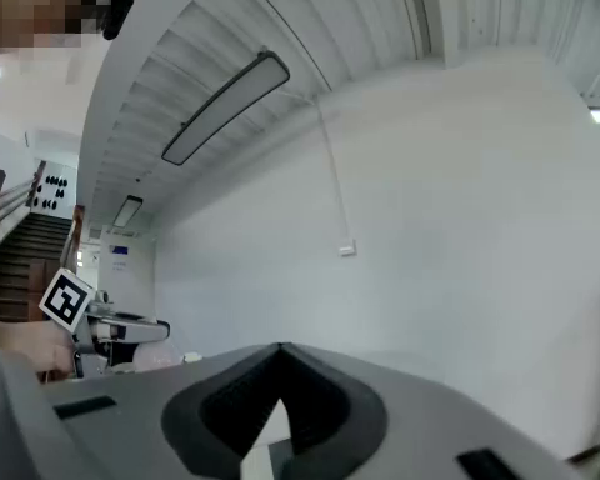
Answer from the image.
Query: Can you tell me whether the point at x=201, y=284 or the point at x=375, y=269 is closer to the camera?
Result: the point at x=375, y=269
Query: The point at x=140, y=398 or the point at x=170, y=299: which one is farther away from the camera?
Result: the point at x=170, y=299
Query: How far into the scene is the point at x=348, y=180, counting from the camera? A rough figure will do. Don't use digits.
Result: forty-four inches
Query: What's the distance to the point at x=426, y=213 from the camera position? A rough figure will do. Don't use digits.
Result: thirty-five inches
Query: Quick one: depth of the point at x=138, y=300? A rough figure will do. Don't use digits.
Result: eighty-one inches
